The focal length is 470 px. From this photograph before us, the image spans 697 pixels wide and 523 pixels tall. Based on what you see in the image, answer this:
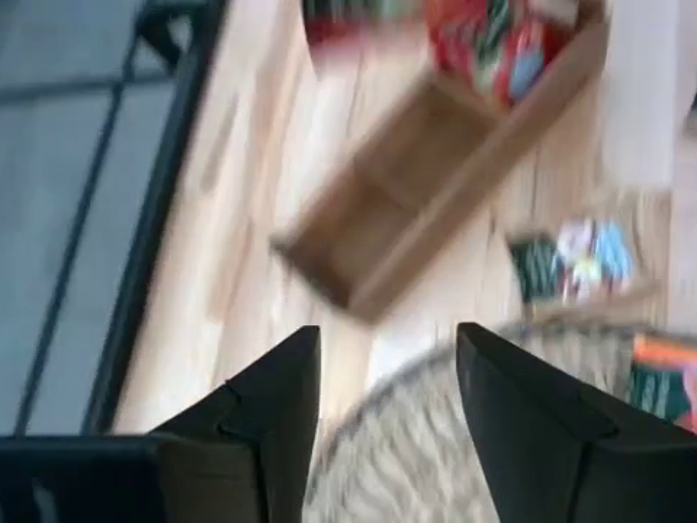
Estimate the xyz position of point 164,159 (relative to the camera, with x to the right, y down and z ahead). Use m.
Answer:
(-0.175, -0.097, 0.448)

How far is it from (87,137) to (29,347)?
90.1cm

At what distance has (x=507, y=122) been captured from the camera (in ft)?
0.914

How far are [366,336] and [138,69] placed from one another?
2087mm

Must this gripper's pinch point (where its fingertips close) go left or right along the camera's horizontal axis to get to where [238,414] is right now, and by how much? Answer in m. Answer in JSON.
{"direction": "left", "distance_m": 0.025}

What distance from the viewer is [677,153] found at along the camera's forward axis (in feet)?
0.927

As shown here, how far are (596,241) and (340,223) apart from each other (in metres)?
0.166

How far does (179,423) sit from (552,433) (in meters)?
0.051

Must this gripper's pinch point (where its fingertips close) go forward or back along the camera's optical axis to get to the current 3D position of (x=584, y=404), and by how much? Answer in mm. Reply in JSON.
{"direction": "back", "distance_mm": 42}

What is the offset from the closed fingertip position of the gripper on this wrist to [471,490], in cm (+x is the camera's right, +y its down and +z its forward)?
(6.2, 11.5, 16.6)

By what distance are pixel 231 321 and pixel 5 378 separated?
1.956 m

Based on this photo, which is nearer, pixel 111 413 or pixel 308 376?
pixel 308 376

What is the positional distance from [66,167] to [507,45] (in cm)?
219.4

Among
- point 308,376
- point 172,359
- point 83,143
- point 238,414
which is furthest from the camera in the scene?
point 83,143

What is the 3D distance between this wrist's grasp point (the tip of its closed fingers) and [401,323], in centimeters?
21.9

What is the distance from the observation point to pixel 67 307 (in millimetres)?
1780

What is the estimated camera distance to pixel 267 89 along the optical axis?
1.443 feet

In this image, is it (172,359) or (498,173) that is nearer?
(498,173)

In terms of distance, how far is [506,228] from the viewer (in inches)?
12.31

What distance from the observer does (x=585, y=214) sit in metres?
0.292

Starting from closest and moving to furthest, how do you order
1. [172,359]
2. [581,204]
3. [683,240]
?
[683,240] → [581,204] → [172,359]

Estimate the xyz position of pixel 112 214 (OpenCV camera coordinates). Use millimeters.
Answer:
(-910, -182, 1812)

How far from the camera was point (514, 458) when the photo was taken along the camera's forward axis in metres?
0.077

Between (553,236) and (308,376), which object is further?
(553,236)

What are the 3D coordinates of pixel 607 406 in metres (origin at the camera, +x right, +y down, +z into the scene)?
(0.037, 0.021, 0.067)

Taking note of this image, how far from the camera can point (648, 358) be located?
0.835 feet

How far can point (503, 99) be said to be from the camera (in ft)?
0.956
